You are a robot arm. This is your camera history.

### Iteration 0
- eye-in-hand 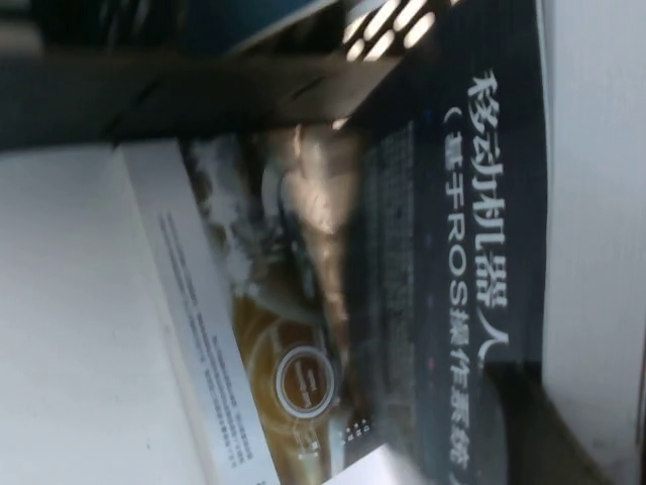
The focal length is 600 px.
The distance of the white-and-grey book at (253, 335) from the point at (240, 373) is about 2.1 centimetres.
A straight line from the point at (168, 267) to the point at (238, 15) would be 12.2 centimetres long.
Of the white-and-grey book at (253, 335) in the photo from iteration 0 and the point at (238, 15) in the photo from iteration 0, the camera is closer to the point at (238, 15) in the photo from iteration 0.
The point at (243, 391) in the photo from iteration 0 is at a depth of 30.5 centimetres.

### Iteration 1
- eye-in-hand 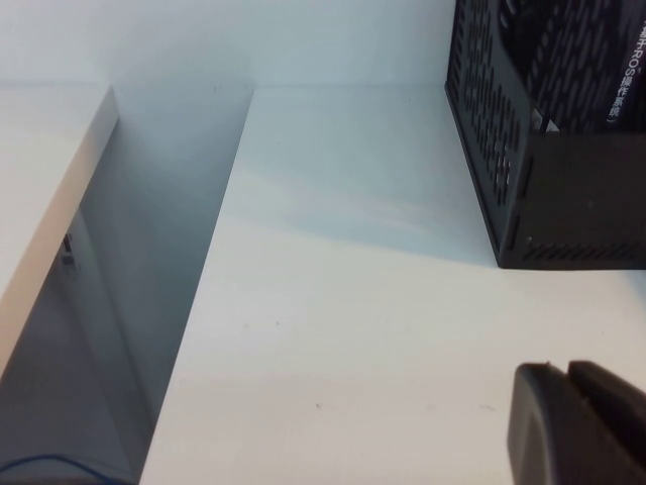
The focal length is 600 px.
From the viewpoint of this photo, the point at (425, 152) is 48.0 centimetres away.
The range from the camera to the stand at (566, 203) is 34.2 centimetres.
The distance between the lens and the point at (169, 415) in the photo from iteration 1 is 29.1 centimetres.
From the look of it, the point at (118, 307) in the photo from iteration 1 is 74.3 centimetres from the camera.
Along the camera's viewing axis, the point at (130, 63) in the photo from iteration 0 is 21.3 centimetres out.
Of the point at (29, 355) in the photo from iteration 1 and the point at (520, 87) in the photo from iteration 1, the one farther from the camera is the point at (29, 355) in the photo from iteration 1.
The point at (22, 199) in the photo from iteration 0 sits 27.0 centimetres from the camera.
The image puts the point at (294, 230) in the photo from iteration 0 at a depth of 34.7 centimetres.
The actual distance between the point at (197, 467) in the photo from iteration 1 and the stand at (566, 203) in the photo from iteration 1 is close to 23.9 centimetres.
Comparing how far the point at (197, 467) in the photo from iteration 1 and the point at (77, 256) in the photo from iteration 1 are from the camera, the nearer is the point at (197, 467) in the photo from iteration 1.
